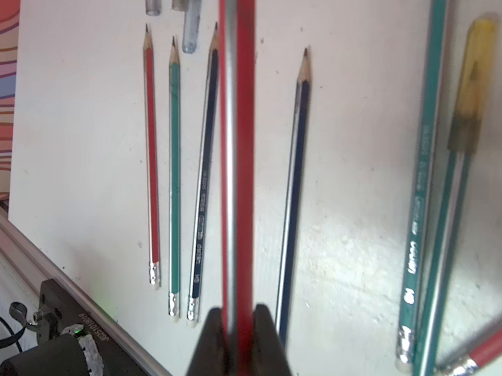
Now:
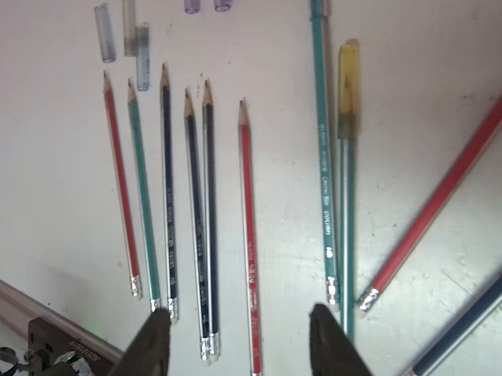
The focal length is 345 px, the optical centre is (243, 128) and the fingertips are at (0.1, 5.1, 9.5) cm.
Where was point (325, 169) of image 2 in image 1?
[420, 186]
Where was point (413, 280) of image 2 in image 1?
out of view
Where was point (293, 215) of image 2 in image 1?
[362, 236]
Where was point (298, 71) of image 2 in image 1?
[399, 49]
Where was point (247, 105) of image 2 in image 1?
[314, 85]
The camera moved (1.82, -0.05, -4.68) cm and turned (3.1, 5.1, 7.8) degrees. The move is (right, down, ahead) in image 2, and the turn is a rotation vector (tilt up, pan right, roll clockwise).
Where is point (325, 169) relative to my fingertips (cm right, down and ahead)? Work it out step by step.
In image 1: (420, 186)
Lens distortion: small
Corrected for the turn = (420, 186) rotated by (-3.1, -5.1, -7.8) degrees = (391, 181)
Parallax in x = 391 - 325 = 66 px
Pixels from centre = 391 - 243 = 148 px
Depth = (focal length * move right - pixels from centre * move ahead) / parallax = (345 * 1.82 - 148 * (-4.68)) / 66 = (627.9 - (-692.64)) / 66 = 1320.54 / 66 = 20.0 cm
Right of the camera: about 4.7 cm
Down from the camera: about 2.2 cm
From the fingertips = (right, down, depth) - fingertips = (4.7, 2.2, 20.0) - (0.1, 5.1, 9.5) = (4.6, -2.9, 10.5) cm
Would closing now pinch that exact spot? no
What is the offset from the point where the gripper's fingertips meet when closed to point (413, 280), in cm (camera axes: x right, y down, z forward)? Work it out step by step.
In image 1: out of view, so can't triangulate
Depth: about 17.9 cm
Right of the camera: about 8.9 cm
Down from the camera: about 7.4 cm
From the fingertips = (right, down, depth) - fingertips = (8.9, 7.4, 17.9) - (0.1, 5.1, 9.5) = (8.8, 2.3, 8.4) cm
Would closing now pinch that exact spot? no
